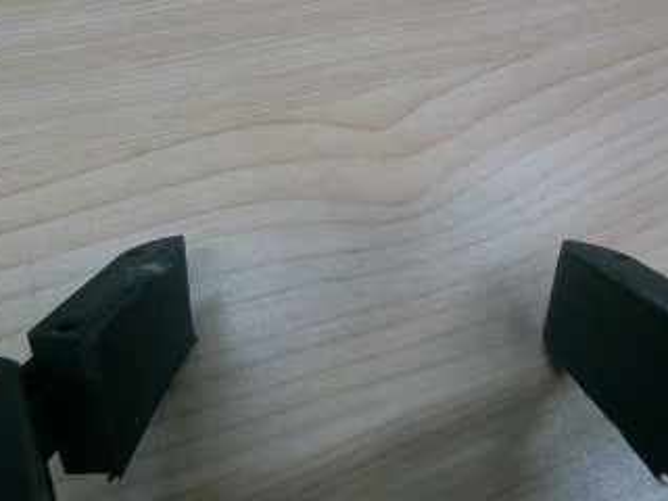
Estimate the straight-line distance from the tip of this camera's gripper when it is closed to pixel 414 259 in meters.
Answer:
0.01

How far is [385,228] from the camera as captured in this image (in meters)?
0.12

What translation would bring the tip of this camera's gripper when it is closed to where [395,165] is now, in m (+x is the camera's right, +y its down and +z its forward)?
(0.009, -0.031, 0.013)

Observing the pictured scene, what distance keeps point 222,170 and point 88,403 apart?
7.6 cm

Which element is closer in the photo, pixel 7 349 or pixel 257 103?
pixel 7 349

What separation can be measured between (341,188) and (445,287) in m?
0.04

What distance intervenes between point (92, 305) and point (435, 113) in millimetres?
107

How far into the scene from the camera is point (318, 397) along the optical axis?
10.0cm

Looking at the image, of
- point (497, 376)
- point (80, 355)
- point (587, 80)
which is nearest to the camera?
point (80, 355)

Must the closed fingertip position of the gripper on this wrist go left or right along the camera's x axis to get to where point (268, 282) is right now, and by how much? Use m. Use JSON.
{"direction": "left", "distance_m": 0.024}

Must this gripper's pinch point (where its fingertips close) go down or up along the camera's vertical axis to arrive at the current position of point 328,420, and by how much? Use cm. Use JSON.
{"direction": "down", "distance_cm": 2.9}

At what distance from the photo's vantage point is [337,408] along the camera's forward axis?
99 millimetres

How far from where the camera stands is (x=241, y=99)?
135 millimetres

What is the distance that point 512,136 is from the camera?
0.13 metres

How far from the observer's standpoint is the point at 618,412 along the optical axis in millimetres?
76

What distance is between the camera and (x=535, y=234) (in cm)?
11.8

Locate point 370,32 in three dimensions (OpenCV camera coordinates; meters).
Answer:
(0.012, -0.072, 0.149)

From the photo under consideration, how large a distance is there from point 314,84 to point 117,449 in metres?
0.11

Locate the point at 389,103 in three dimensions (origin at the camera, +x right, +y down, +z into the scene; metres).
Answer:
(0.017, -0.044, 0.136)

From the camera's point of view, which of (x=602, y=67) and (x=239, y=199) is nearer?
(x=239, y=199)

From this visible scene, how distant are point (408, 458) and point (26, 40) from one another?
0.550ft

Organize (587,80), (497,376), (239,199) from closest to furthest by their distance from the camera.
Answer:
(497,376), (239,199), (587,80)

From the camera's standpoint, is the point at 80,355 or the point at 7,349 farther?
the point at 7,349

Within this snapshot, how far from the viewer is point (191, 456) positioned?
3.76 inches

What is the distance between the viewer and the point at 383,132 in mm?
132

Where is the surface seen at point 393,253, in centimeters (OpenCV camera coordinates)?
(1.5, 0.1, 11.6)
